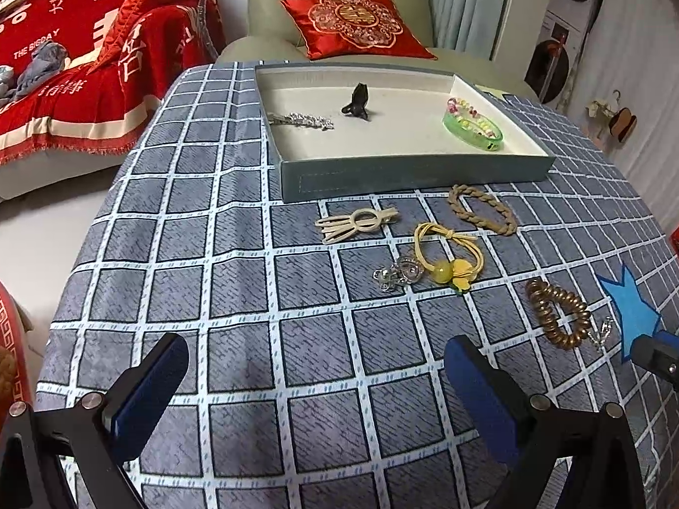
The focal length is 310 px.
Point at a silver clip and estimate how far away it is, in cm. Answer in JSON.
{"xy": [306, 121], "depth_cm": 27.4}
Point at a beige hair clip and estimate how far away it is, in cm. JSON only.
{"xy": [357, 224], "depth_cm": 20.0}
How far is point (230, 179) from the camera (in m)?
0.23
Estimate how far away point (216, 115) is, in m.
0.29
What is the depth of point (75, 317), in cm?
14.1
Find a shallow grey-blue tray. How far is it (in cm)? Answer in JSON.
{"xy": [410, 179], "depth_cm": 22.0}
